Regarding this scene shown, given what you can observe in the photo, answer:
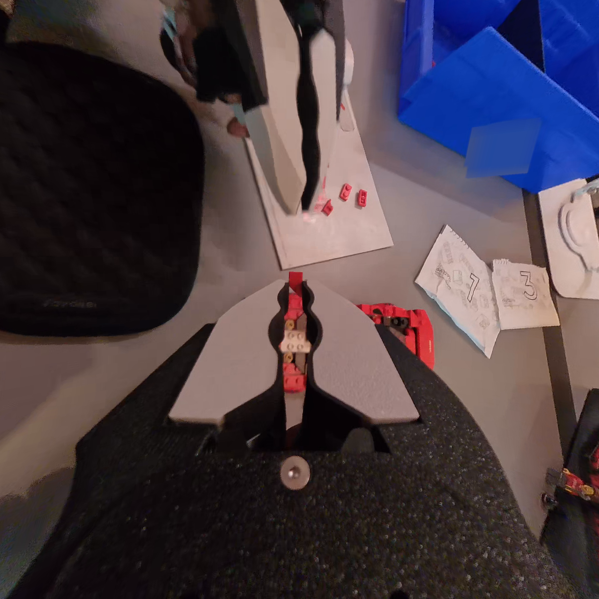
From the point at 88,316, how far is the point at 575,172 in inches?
21.20

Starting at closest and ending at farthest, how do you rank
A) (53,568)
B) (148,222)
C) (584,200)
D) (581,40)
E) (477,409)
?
(53,568) < (148,222) < (477,409) < (581,40) < (584,200)

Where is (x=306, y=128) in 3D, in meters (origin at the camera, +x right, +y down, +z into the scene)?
(0.004, -0.099, 0.145)

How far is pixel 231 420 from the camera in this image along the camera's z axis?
0.064m

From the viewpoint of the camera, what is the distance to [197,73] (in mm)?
123

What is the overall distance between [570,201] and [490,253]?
0.245 m

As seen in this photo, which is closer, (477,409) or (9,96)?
(9,96)

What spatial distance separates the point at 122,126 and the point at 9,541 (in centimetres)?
24.8

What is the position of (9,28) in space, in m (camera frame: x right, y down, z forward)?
(-0.190, -0.177, 0.164)

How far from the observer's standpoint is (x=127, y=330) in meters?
0.159

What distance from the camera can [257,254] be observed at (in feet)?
0.683

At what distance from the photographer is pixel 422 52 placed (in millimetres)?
245

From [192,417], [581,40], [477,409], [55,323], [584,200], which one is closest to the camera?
[192,417]

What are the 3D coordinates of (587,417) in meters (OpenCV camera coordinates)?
(0.392, 0.161, 0.342)

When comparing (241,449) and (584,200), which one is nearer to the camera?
(241,449)

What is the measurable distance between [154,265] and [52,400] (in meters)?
0.097

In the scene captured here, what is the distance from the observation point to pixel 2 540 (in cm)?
13.3

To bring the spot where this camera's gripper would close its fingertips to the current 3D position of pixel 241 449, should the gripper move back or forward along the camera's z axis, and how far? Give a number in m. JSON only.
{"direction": "back", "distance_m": 0.087}

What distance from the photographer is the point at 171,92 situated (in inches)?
7.29

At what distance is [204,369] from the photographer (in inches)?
3.01

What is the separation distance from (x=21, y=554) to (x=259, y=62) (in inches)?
10.72

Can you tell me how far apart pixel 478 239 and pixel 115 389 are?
404mm

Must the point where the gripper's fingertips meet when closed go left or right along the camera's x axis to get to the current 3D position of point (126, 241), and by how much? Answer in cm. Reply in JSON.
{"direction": "left", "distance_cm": 10.7}

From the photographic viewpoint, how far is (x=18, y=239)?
13.8 centimetres

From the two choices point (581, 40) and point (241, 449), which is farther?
point (581, 40)

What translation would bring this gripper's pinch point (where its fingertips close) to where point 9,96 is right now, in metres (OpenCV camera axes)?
(-0.166, -0.108, 0.001)

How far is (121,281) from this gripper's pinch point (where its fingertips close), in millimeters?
107
